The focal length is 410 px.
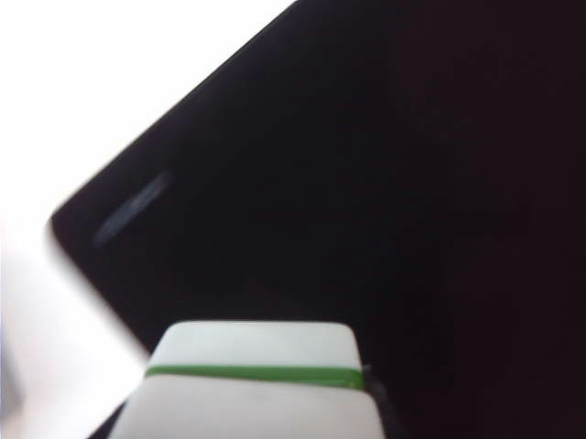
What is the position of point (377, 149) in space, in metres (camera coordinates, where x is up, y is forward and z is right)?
(0.031, 0.181, 0.034)

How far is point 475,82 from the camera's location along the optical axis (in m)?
0.176

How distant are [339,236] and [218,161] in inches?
2.50

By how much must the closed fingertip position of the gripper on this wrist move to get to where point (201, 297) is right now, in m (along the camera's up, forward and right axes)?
(0.002, 0.098, -0.037)

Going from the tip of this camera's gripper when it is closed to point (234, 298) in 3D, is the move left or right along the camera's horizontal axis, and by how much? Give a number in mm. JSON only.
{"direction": "left", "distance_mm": 21}

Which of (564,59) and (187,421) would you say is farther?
(564,59)

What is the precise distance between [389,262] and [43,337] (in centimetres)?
16.9

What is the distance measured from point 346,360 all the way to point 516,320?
139mm

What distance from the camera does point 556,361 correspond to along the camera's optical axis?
0.630 feet

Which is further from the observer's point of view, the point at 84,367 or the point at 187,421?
the point at 84,367

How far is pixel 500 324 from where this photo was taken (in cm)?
19.0

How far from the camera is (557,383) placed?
0.194m

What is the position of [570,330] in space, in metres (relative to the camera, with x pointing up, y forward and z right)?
(-0.050, 0.190, 0.123)

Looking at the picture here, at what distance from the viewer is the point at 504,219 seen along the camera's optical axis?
18.4 centimetres

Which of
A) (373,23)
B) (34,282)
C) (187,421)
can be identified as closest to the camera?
(187,421)

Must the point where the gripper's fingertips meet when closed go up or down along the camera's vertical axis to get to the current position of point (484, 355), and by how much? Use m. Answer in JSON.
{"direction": "down", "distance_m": 0.024}

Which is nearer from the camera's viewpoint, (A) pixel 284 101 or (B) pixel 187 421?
(B) pixel 187 421

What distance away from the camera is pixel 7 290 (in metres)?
0.199

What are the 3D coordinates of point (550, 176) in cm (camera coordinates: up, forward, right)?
(1.9, 18.1, 10.8)

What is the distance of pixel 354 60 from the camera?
0.578 ft

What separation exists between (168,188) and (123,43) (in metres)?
0.065

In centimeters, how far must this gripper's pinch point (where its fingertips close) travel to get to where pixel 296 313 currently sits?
9.8

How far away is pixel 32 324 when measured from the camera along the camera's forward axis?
0.201 metres

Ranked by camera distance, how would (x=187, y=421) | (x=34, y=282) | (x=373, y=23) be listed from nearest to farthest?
(x=187, y=421) → (x=373, y=23) → (x=34, y=282)

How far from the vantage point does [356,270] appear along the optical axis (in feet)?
0.620

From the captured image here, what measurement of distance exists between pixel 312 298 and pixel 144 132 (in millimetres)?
106
